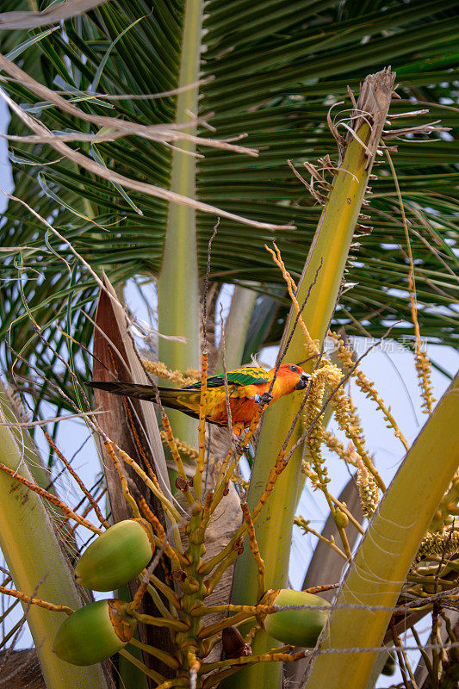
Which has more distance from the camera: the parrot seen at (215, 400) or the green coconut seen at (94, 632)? parrot
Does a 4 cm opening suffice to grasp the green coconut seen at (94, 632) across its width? No
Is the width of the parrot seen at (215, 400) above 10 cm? No
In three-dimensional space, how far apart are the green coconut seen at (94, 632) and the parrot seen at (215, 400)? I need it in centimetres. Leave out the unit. 34.4
